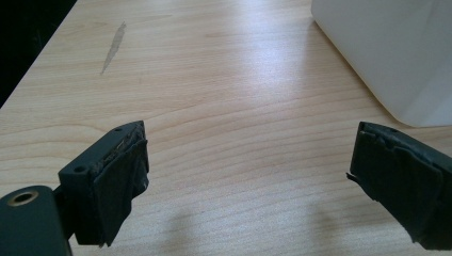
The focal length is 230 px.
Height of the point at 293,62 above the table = 0.0 centimeters
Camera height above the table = 11.6 centimeters
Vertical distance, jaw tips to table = 2.3 centimeters
